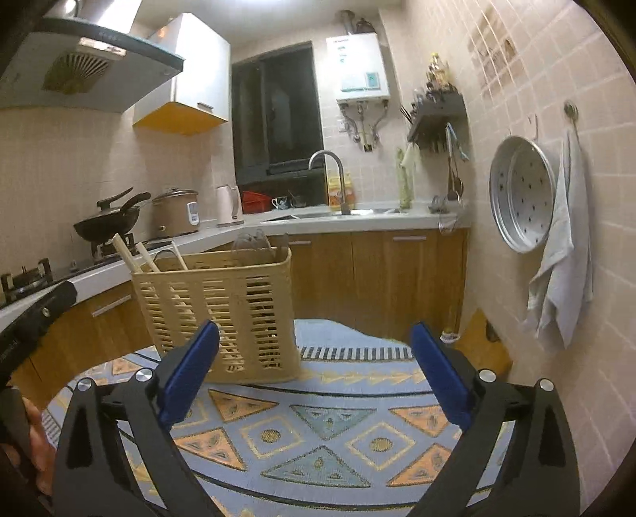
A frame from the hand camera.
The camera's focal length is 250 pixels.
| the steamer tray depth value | 0.452 m |
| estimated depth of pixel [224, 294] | 0.228 m |
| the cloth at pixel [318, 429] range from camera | 0.197 m |
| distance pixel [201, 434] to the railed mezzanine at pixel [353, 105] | Not in this picture |
